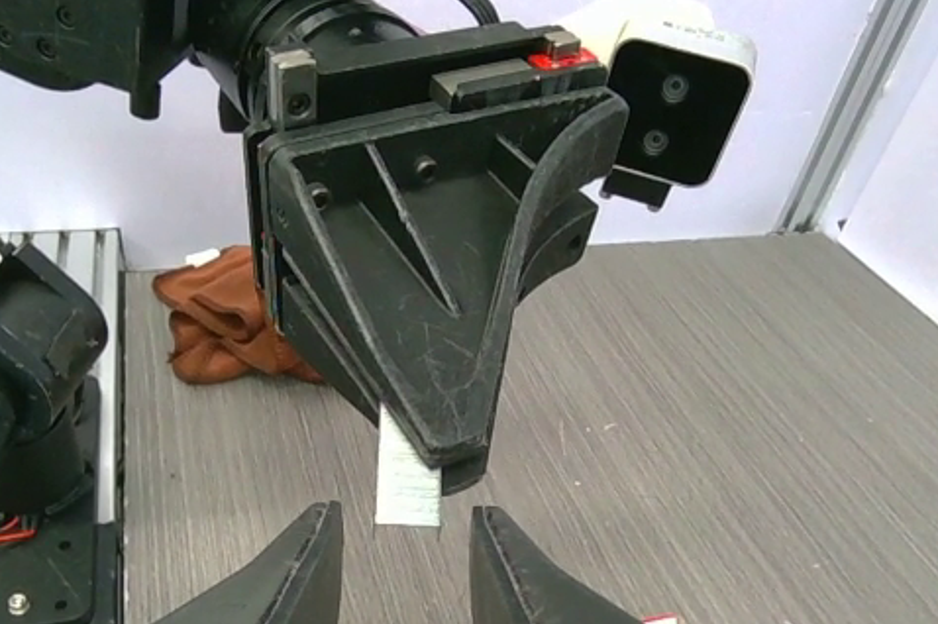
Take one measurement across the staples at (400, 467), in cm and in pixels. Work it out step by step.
Actual span ≈ 1.0 cm
Edge pixels: (377, 467), (428, 467)
Apparent span = 428 - 377 = 51 px
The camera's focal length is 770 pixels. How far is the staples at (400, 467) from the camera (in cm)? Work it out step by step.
Distance from the camera = focal length · actual span / apparent span = 770 · 1.0 / 51 = 15.1 cm
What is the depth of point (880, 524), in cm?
50.9
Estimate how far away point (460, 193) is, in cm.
19.5
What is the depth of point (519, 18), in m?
0.63
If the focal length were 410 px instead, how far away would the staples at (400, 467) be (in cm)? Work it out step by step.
Distance from the camera = focal length · actual span / apparent span = 410 · 1.0 / 51 = 8.0 cm
